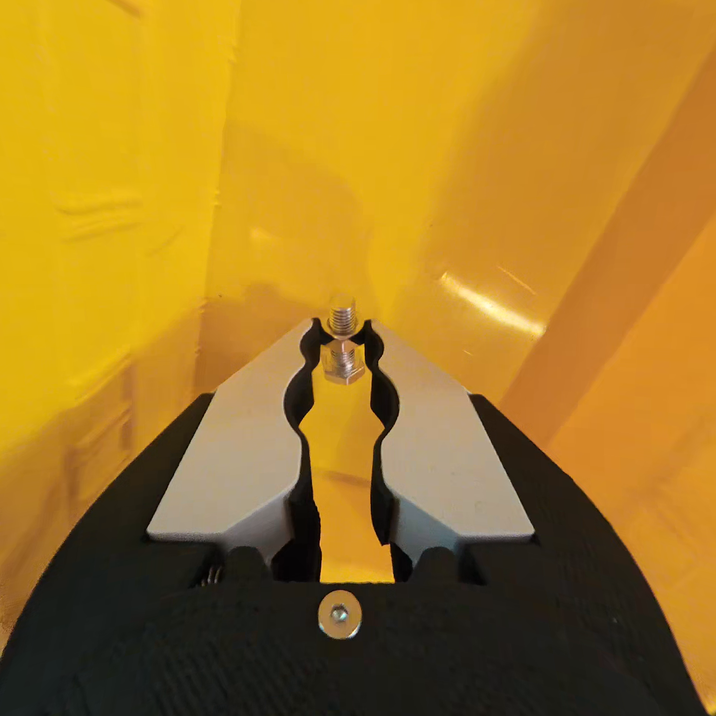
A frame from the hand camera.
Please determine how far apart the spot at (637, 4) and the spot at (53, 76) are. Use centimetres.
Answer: Somewhere around 16.2 centimetres.
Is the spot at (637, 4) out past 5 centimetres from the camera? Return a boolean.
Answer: true
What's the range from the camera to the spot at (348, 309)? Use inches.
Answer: Maybe 5.1 inches.
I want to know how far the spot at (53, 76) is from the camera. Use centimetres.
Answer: Around 6.3 centimetres.
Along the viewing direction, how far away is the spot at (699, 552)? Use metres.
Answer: Close to 0.128 metres.
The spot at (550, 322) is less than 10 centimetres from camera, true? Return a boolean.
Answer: false
